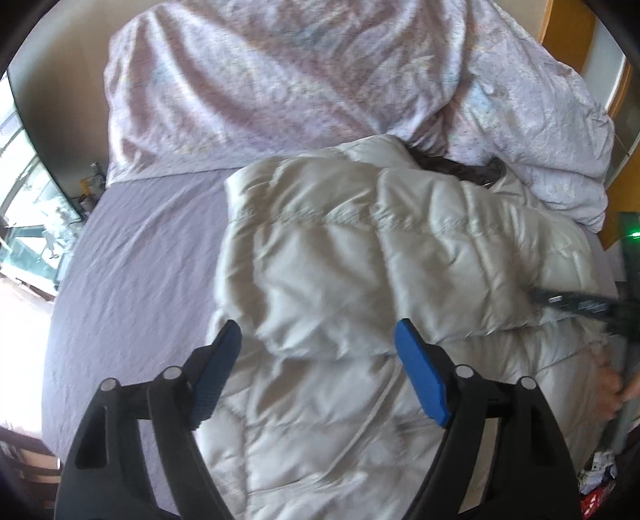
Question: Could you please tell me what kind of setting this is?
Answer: On a bed, indoors

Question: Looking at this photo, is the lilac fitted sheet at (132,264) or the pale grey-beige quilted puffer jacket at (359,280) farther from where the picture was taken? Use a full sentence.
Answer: Depth comparison of the lilac fitted sheet at (132,264) and the pale grey-beige quilted puffer jacket at (359,280): the farther is the lilac fitted sheet.

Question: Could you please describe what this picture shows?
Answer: A pale quilted puffer garment lies on a bed with a lilac sheet and a pastel patterned cover, with dark gripper jaws with blue pads reaching in from the bottom edge.

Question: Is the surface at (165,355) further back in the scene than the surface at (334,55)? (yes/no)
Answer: No

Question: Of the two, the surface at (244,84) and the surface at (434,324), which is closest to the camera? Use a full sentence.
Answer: Weighing the surface at (244,84) against the surface at (434,324) for camera distance, the nearer is the surface at (434,324).

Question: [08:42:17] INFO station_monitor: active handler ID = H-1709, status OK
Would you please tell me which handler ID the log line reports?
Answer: The log line reports handler ID H-1709.

